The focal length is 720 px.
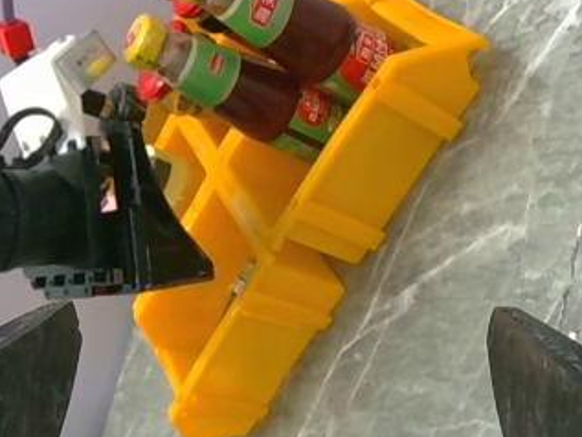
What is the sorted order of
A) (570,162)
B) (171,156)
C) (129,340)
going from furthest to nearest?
(129,340) > (171,156) > (570,162)

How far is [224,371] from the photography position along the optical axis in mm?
495

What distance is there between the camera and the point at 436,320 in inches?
17.10

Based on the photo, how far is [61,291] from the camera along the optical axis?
436 mm

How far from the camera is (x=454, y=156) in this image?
463 millimetres

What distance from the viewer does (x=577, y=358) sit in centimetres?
10.8

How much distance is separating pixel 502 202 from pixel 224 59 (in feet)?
0.617

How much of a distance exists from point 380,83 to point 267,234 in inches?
4.69

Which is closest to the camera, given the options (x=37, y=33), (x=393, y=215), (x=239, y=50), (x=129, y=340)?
(x=239, y=50)

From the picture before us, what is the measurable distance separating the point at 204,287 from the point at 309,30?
0.799 feet

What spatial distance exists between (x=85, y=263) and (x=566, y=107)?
287 millimetres

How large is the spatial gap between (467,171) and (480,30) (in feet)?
0.335

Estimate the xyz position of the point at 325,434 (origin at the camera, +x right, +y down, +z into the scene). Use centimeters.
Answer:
(2.3, 14.5, 48.0)

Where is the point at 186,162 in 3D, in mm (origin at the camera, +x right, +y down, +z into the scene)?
(-85, -45, 591)

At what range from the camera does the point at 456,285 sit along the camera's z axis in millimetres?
429

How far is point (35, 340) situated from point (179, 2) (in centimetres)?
33.7

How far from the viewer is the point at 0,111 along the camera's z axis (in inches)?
28.99

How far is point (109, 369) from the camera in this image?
2.644 ft

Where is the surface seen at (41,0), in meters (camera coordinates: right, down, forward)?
(-0.261, -0.228, 0.763)

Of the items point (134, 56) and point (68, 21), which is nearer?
point (134, 56)

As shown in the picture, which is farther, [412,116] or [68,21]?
[68,21]

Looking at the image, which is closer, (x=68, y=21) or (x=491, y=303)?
(x=491, y=303)

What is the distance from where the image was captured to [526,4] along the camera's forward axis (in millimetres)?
455
